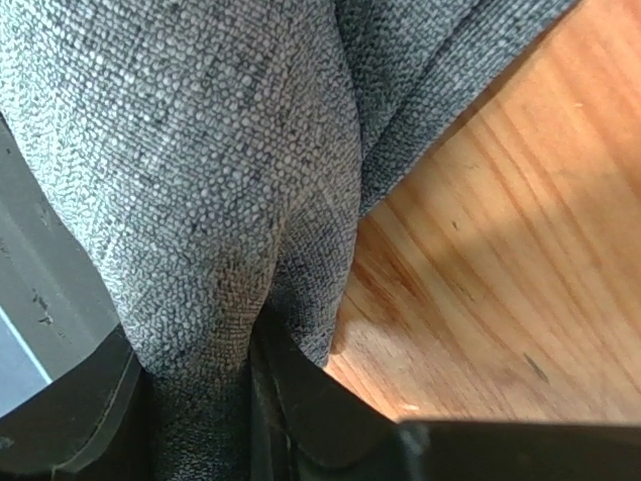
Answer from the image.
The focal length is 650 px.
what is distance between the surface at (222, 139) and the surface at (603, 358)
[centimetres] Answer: 6.8
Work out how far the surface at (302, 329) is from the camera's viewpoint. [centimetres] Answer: 12.5
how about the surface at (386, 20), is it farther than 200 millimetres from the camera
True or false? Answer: False
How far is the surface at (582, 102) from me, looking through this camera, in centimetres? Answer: 9.1
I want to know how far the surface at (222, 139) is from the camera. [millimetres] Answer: 86
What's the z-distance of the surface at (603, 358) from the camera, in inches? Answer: 4.3
